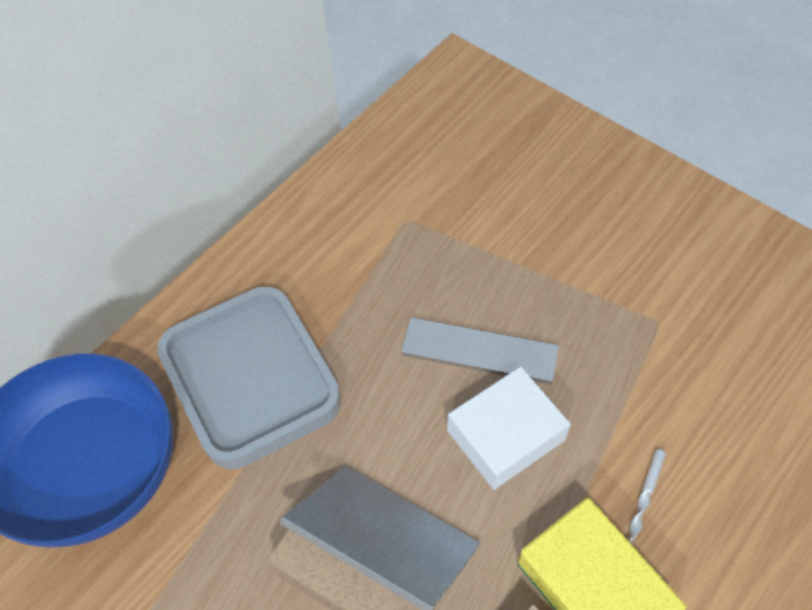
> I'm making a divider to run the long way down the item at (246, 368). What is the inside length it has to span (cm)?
12.1 cm
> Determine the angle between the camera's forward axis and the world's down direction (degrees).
32 degrees
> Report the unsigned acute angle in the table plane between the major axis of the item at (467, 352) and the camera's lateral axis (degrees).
14 degrees
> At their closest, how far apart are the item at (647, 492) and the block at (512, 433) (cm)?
6.8 cm
